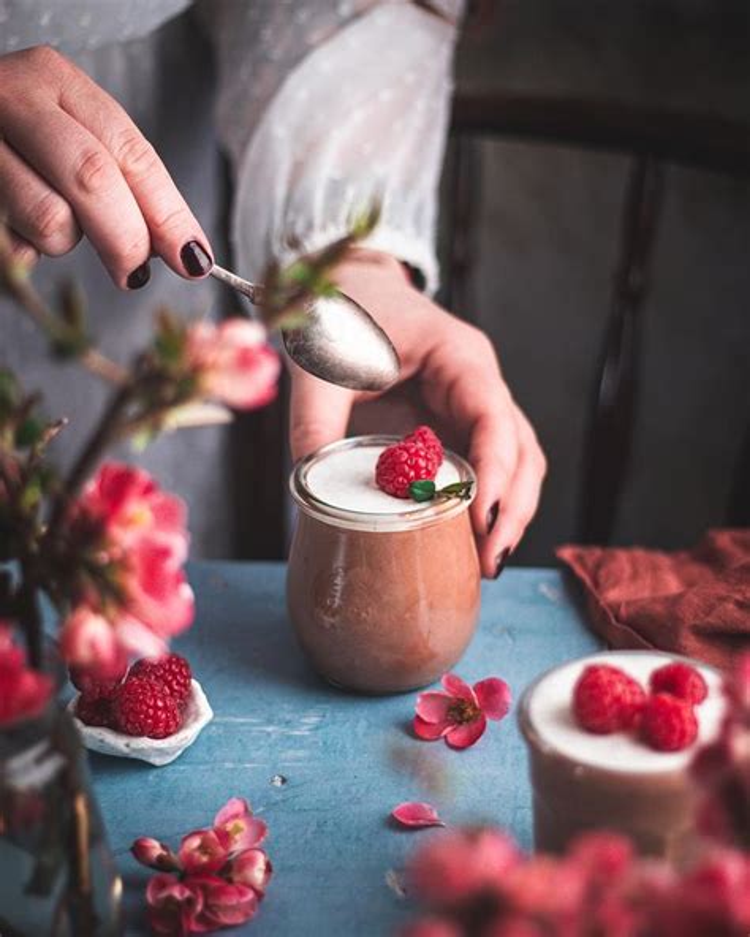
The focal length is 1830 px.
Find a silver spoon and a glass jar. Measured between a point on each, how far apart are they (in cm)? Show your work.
Silver spoon: at (333, 339), depth ≈ 65.5 cm
Glass jar: at (378, 573), depth ≈ 63.0 cm
Offset in the image plane ≈ 8.4 cm
Depth offset = 65.5 − 63.0 = 2.5 cm
Straight-line distance = √(offset in the image plane² + depth offset²) = √(8.4² + 2.5²) = 8.8 cm
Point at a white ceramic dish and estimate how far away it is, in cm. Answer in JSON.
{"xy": [144, 744], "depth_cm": 60.7}
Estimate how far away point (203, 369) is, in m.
0.437
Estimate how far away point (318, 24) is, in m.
0.893
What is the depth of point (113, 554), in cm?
45.9
